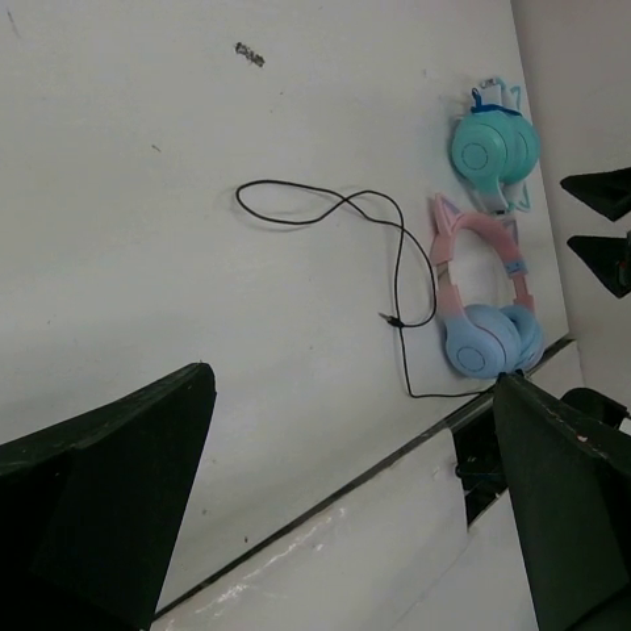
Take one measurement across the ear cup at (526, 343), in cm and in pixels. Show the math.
Actual size ~ 7.9 cm
Edge pixels: (517, 305), (532, 366)
Size in the image = sqrt((532 - 517)**2 + (366 - 305)**2) = 63 px
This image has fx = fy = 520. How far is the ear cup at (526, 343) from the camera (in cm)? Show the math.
Depth = focal length * actual size / size in the image = 520 * 7.9 / 63 = 65.2 cm
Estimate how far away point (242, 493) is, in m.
0.392
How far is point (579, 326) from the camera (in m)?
0.872
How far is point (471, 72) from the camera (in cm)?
69.9
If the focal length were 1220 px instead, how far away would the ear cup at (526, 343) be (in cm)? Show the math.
Depth = focal length * actual size / size in the image = 1220 * 7.9 / 63 = 153.0 cm
